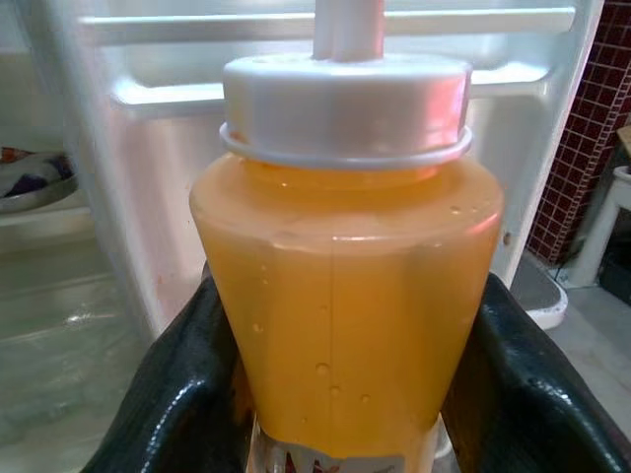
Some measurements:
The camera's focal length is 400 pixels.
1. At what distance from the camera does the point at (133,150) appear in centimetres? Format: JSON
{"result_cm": 29.1}
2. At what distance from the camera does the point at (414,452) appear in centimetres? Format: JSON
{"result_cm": 7.0}
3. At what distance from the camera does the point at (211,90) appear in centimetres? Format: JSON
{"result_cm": 27.6}
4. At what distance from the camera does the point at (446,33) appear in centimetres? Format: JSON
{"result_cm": 29.0}
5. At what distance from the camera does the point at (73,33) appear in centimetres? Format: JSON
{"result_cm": 24.0}
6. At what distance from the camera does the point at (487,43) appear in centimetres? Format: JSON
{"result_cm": 30.2}
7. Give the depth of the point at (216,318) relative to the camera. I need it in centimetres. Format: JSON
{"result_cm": 6.3}
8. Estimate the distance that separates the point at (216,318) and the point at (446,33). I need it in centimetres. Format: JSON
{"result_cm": 30.0}
